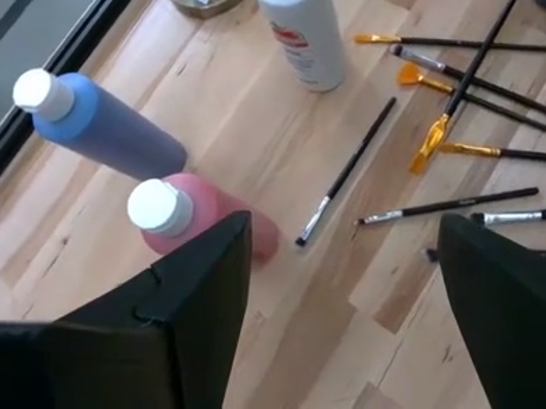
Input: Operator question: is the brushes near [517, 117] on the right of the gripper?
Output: Yes
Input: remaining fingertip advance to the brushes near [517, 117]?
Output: It's 10 inches.
